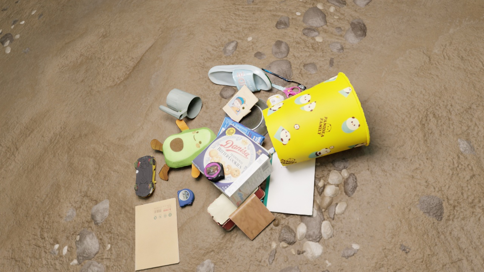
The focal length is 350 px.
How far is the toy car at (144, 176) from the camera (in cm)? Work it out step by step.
Endpoints: (145, 155), (144, 197)
True size ≈ 14.3 cm
Size in the image = √((145 − 144)² + (197 − 155)²) = 42 px
Depth = focal length × true size ÷ size in the image = 350 × 14.3 ÷ 42 = 119.2 cm
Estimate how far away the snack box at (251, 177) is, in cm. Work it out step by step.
Endpoints: (229, 199), (270, 159)
True size ≈ 16.5 cm
Size in the image = √((270 − 229)² + (199 − 159)²) = 57 px
Depth = focal length × true size ÷ size in the image = 350 × 16.5 ÷ 57 = 101.3 cm
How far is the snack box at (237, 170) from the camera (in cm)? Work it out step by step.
Endpoints: (212, 140), (259, 185)
True size ≈ 19.9 cm
Size in the image = √((259 − 212)² + (185 − 140)²) = 65 px
Depth = focal length × true size ÷ size in the image = 350 × 19.9 ÷ 65 = 107.2 cm
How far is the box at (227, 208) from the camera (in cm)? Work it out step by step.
Endpoints: (220, 226), (260, 186)
True size ≈ 17.0 cm
Size in the image = √((260 − 220)² + (226 − 186)²) = 57 px
Depth = focal length × true size ÷ size in the image = 350 × 17.0 ÷ 57 = 104.4 cm
